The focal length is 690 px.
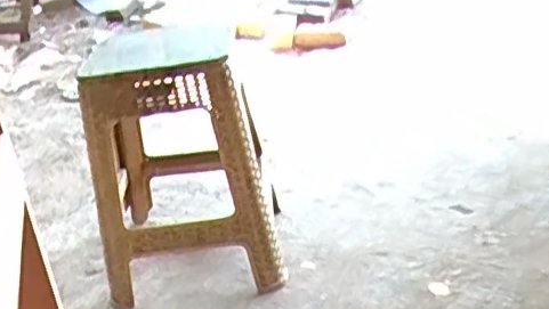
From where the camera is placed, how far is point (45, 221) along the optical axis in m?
1.76

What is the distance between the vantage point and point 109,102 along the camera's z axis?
3.870 ft

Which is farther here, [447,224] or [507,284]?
[447,224]

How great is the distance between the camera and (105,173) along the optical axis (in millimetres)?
1229

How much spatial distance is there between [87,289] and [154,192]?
34.7cm

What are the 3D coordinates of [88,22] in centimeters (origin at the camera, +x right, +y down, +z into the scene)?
(-77.0, -54.8, 283.1)

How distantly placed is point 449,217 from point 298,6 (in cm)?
152.8

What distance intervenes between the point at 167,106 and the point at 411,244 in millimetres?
586

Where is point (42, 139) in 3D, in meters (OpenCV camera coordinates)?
(-0.716, -0.046, 2.107)

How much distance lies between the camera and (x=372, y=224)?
4.940ft

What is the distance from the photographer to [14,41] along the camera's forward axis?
2742mm

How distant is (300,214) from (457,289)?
40.5 centimetres

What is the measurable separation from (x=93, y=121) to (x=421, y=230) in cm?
70.6

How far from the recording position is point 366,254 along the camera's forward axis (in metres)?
1.45

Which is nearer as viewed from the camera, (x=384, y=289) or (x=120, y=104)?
(x=120, y=104)

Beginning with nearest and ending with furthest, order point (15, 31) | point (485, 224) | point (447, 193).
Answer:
point (485, 224), point (447, 193), point (15, 31)

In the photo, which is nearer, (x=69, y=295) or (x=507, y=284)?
(x=507, y=284)

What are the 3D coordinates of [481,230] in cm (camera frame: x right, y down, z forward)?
(42.3, 15.7, 141.2)

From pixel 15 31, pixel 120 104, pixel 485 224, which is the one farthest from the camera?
pixel 15 31

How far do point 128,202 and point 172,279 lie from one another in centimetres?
24.9

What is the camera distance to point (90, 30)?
2.80 metres

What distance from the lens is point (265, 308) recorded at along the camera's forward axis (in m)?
1.28

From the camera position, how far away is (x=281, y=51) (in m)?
2.55
